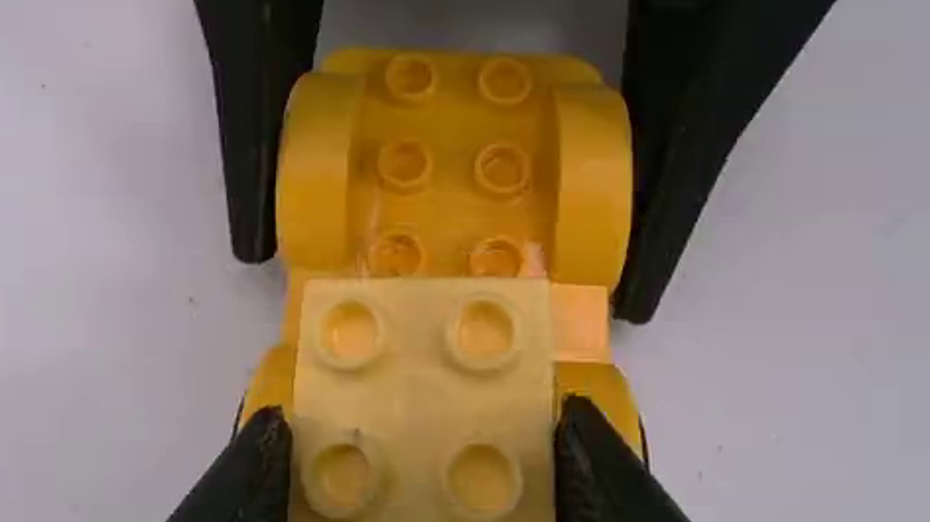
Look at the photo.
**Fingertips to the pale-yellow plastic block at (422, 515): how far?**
13 millimeters

